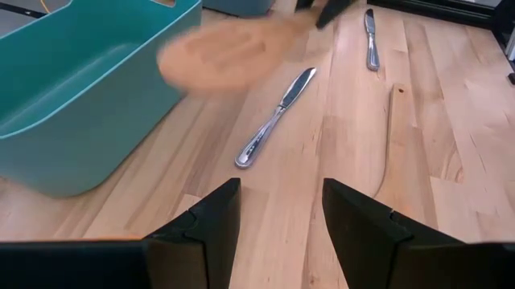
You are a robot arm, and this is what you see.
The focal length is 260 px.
The vertical component of the teal bin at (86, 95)'s offset from the gripper axis, in the wrist image, is 3 centimetres up.
In this image, the depth of the teal bin is roughly 18 centimetres.
The separation between the fingertips and the silver knife at (245, 157) measures 19 centimetres.
The horizontal offset in the image from the tool tip to the teal bin is 13 centimetres left.
